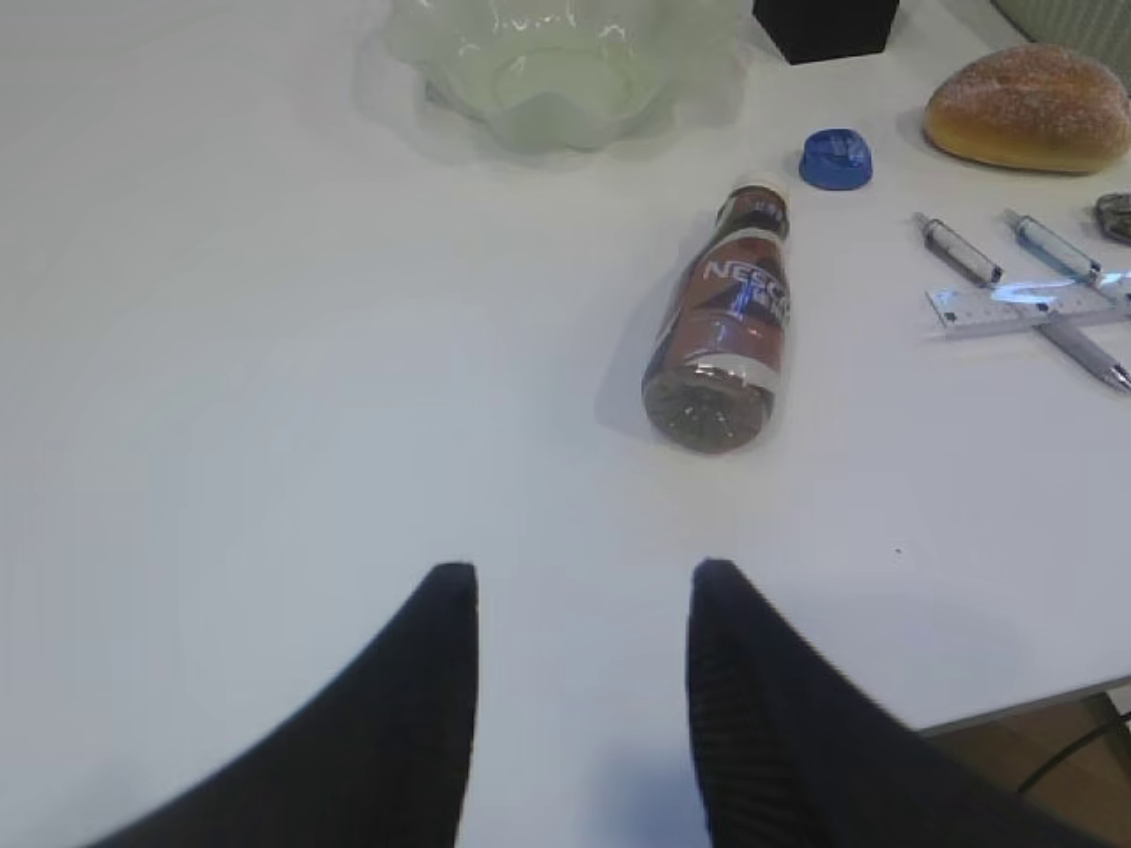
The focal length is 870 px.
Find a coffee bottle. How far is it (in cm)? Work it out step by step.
Location: (723, 322)
Edge pixels: (675, 298), (784, 338)
Apparent size = sqrt((784 - 675)^2 + (338 - 298)^2) = 116 px
Actual size: about 5.2 cm
Depth = focal length * actual size / apparent size = 870 * 5.2 / 116 = 39.0 cm
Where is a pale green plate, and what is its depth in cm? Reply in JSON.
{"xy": [557, 60], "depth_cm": 59.4}
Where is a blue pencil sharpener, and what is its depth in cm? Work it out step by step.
Location: (834, 159)
Edge pixels: (801, 159), (872, 159)
Apparent size = 872 - 801 = 71 px
Actual size: about 4.0 cm
Depth = focal length * actual size / apparent size = 870 * 4.0 / 71 = 49.0 cm
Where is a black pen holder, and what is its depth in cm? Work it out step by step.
Location: (826, 27)
Edge pixels: (766, 32), (889, 32)
Apparent size = 889 - 766 = 123 px
Actual size: about 8.3 cm
Depth = focal length * actual size / apparent size = 870 * 8.3 / 123 = 58.7 cm
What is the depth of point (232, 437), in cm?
40.1
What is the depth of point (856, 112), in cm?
56.8
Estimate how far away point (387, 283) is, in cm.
46.4
